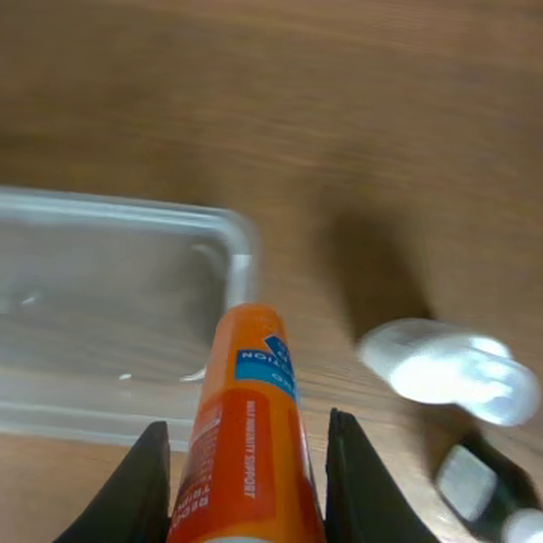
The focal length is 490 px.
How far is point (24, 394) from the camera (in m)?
0.371
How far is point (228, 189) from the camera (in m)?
0.364
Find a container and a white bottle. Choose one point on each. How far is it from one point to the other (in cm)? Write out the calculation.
Container: at (8, 309), depth ≈ 37.0 cm
White bottle: at (444, 364), depth ≈ 25.3 cm
Difference across the image ≈ 27.8 cm
Depth difference = 37.0 - 25.3 = 11.7 cm
Total distance = √(difference across the image² + depth difference²) = √(27.8² + 11.7²) = 30.2 cm
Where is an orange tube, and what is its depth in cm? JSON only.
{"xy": [246, 495], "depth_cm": 7.8}
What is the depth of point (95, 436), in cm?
36.9
